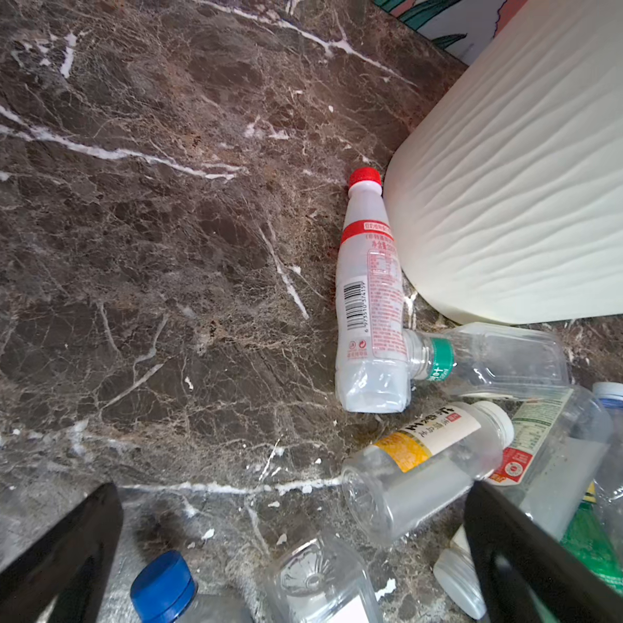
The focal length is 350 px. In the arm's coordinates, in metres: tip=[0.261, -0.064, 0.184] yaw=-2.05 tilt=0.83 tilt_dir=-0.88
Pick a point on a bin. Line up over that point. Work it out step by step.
Bin: at (584, 162)
Going straight down, the gripper lands at: (197, 444)
Offset right in the image ≈ 0.171 m
Offset up in the image ≈ 0.143 m
Image right, in the arm's axes = (cos(yaw), sin(yaw)) = (cos(-2.05), sin(-2.05)) = (-0.461, -0.887)
Image up, in the arm's axes = (-sin(yaw), cos(yaw)) = (0.887, -0.461)
Move = offset right × image right + offset up × image up = 0.171 × (-0.461, -0.887) + 0.143 × (0.887, -0.461) = (0.048, -0.218) m
Target = tip + move = (0.261, -0.064) + (0.048, -0.218) = (0.309, -0.282) m
Distance to move = √(0.048² + (-0.218)²) = 0.223 m
Lined up to begin with (within 0.02 m)? 0.223 ≥ 0.02, so no
